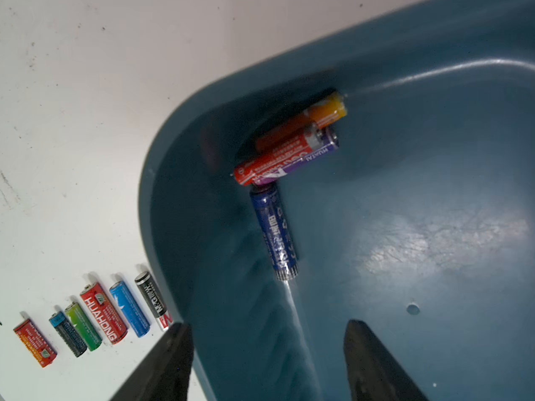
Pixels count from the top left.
- forward gripper travel left to the red battery at pixel 282,162 (meters): 0.054
- remaining fingertip advance to the blue battery at pixel 275,231 (meters): 0.056
- the red battery at pixel 282,162 vertical offset from gripper line, gripper frame (meters): up: 0.036
- L/R offset from the jaws to the red battery at pixel 282,162 (meters): right: 0.005
- sideways move to the blue battery at pixel 275,231 (meters): right: 0.002
